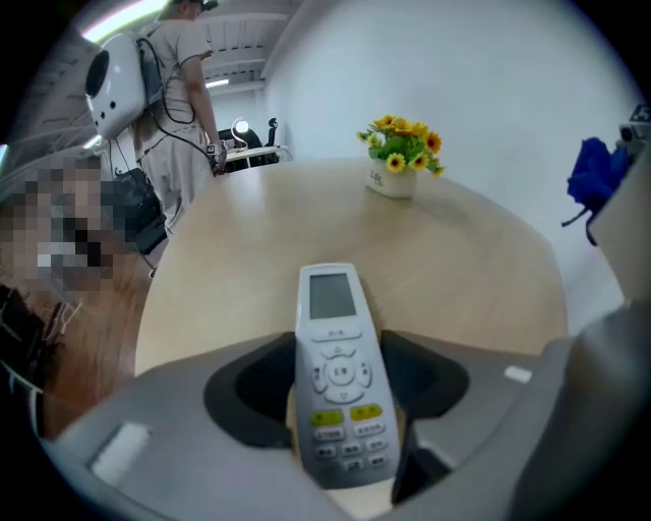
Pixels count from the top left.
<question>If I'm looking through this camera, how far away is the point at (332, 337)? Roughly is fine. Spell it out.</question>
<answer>Four inches</answer>
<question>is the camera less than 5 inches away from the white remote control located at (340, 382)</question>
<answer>Yes</answer>
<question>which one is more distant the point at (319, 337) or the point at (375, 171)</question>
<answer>The point at (375, 171)</answer>
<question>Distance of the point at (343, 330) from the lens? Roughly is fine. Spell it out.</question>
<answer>Four inches</answer>
